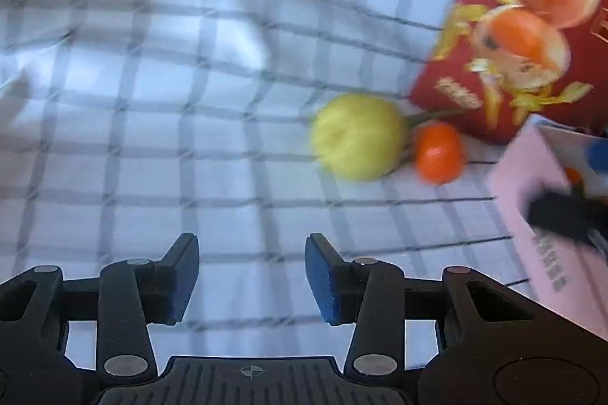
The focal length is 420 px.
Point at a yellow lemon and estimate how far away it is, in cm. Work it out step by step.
Position in the image: (359, 138)
Opposite edges: (347, 180), (370, 94)
Span in pixels = sqrt((370 - 347)**2 + (180 - 94)**2) = 89 px
Real span ~ 5.8 cm
Distance = focal length * real span / span in pixels = 420 * 5.8 / 89 = 27.4 cm
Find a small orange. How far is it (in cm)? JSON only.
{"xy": [439, 152], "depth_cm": 27.8}
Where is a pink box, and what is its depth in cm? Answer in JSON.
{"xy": [554, 265], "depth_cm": 22.9}
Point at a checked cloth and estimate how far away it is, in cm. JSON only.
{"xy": [113, 62], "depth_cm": 26.5}
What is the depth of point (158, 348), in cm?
18.1
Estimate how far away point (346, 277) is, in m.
0.105
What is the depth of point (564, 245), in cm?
22.3
